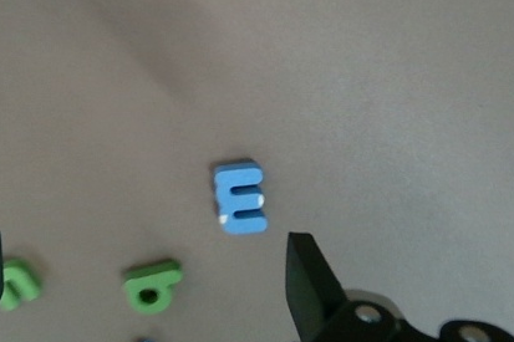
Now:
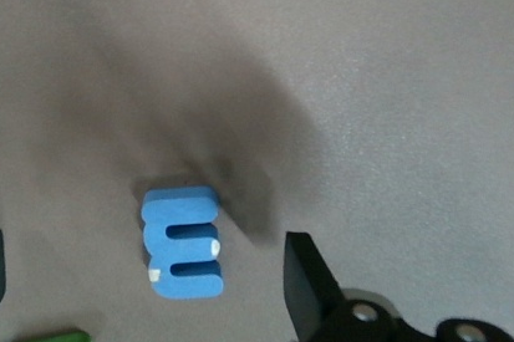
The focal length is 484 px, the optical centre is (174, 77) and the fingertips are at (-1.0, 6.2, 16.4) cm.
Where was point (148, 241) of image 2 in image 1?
[219, 198]
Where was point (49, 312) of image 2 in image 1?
[152, 248]
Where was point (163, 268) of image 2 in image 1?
[228, 214]
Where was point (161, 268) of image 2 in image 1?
[227, 214]
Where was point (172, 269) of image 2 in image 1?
[234, 214]
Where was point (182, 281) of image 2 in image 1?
[240, 222]
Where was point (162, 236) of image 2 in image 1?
[227, 194]
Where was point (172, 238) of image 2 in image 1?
[234, 194]
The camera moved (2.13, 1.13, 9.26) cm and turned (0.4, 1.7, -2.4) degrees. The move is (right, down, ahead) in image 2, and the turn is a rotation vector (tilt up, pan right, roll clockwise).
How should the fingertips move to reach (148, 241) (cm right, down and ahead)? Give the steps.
Match in image 1: (219, 198)
Lens distortion: small
Without the rotation = (219, 198) rotated by (-0.4, -1.7, 2.4) degrees = (199, 203)
Disparity in x = 199 − 148 = 51 px
Pixels from centre = 199 − 174 = 25 px
Depth = (focal length × move right − pixels from centre × move ahead) / disparity = (484 × 2.13 − 25 × 9.26) / 51 = (1030.92 − 231.5) / 51 = 799.42 / 51 = 15.7 cm
Right of the camera = (x − centre x) × depth / focal length = (148 − 174) × 15.7 / 484 = -0.8 cm
Down from the camera = (y − centre y) × depth / focal length = (241 − 77) × 15.7 / 484 = 5.3 cm
Offset = (right, down, depth) − fingertips = (-0.8, 5.3, 15.7) − (-1.0, 6.2, 16.4) = (0.2, -0.9, -0.7) cm
If I closed now, would that point be between the fingertips? yes
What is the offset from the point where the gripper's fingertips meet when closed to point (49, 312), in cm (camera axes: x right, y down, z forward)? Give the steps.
Match in image 1: (152, 248)
Lens distortion: small
Without the rotation = (152, 248) rotated by (-0.4, -1.7, 2.4) degrees = (130, 251)
Disparity in x = 130 − 49 = 81 px
Pixels from centre = 130 − 174 = -44 px
Depth = (focal length × move right − pixels from centre × move ahead) / disparity = (484 × 2.13 − (-44) × 9.26) / 81 = (1030.92 − (-407.44)) / 81 = 1438.36 / 81 = 17.8 cm
Right of the camera = (x − centre x) × depth / focal length = (49 − 174) × 17.8 / 484 = -4.6 cm
Down from the camera = (y − centre y) × depth / focal length = (312 − 77) × 17.8 / 484 = 8.6 cm
Offset = (right, down, depth) − fingertips = (-4.6, 8.6, 17.8) − (-1.0, 6.2, 16.4) = (-3.6, 2.4, 1.4) cm
If I closed now, would that point be between the fingertips? no
